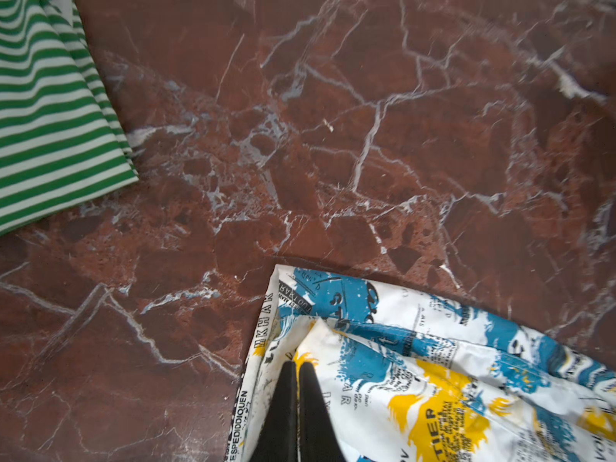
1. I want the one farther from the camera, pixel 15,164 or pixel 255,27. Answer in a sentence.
It's pixel 255,27.
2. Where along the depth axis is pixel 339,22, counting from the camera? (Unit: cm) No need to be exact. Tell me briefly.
Roughly 23 centimetres from the viewpoint.
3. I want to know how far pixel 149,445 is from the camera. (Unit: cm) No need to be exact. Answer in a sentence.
The depth is 18 centimetres.
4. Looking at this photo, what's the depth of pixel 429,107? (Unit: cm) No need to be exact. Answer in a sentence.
Pixel 429,107 sits about 25 centimetres away.
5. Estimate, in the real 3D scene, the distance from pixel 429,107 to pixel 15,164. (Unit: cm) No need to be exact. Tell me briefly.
Around 31 centimetres, point to point.
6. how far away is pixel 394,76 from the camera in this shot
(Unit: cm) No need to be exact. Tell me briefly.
Approximately 24 centimetres.
